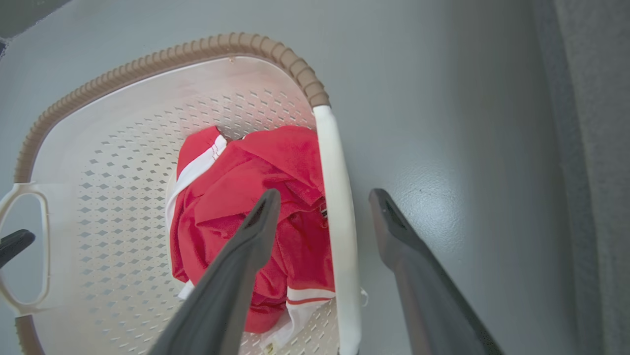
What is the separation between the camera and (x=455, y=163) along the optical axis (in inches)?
8.22

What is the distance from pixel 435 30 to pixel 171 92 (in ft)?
0.798

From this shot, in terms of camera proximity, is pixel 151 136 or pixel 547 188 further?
pixel 151 136

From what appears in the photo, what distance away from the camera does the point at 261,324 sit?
0.629ft

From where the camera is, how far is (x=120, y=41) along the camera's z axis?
408 millimetres

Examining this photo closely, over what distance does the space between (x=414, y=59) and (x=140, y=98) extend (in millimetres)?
246

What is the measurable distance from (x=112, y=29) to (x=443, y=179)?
59.3 cm

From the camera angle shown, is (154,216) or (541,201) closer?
(541,201)

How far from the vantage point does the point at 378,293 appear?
21.7 cm

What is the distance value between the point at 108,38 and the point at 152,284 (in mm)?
457

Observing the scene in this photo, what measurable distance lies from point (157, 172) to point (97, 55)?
35.6 cm

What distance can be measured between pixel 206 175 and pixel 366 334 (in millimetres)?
200

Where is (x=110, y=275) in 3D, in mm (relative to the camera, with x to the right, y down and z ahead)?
(-203, 98, 232)

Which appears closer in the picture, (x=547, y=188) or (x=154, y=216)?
(x=547, y=188)

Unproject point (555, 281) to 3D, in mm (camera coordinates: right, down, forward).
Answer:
(182, 79, 175)

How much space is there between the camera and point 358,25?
256 mm

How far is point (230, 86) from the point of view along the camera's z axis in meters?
0.178

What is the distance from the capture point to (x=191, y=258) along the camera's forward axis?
19.3 cm

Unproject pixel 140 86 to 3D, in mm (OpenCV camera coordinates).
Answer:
(-132, -69, 178)

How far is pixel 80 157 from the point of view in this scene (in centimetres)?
21.6

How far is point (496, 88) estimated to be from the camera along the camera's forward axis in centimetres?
20.4
